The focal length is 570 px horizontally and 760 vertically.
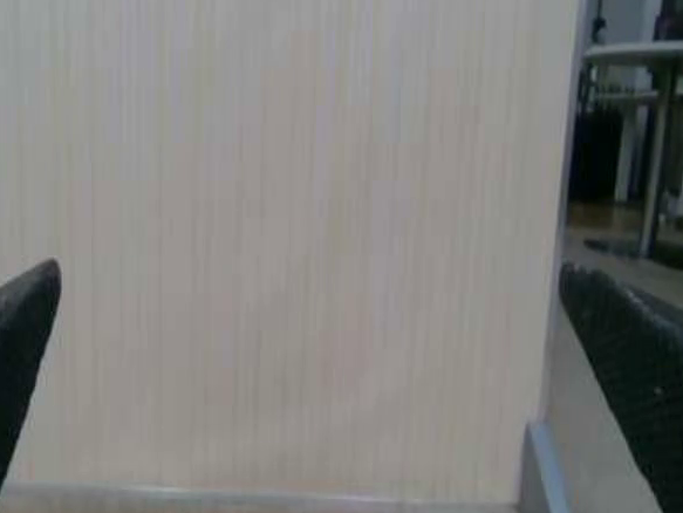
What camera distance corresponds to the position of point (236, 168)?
738 mm

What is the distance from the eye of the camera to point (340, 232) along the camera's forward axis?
2.542 feet

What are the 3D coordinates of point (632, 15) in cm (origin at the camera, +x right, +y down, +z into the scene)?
(231.4, -146.0, 499.5)

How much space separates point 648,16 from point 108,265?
16.631 ft

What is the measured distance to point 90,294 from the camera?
0.737m

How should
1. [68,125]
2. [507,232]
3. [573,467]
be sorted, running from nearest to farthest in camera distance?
[68,125], [507,232], [573,467]

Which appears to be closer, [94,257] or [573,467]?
[94,257]

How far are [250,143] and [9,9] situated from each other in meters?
0.323

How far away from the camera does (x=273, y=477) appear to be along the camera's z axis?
82.4cm

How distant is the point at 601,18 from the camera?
17.181ft

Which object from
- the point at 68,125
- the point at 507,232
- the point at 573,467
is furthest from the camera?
the point at 573,467

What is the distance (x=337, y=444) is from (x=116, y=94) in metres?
0.473

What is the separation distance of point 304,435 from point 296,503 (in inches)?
3.20

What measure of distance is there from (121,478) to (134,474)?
0.063ft

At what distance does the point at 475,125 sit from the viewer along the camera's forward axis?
0.773 m

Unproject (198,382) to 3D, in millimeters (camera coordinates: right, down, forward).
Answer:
(-203, 133, 782)

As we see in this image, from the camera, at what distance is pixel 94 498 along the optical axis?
2.537ft

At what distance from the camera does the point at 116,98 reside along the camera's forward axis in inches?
27.52

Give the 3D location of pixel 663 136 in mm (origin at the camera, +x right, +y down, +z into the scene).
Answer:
(1475, -417, 2885)

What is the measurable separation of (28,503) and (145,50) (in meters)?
0.494

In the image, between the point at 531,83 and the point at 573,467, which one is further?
the point at 573,467

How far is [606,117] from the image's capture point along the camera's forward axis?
4694mm
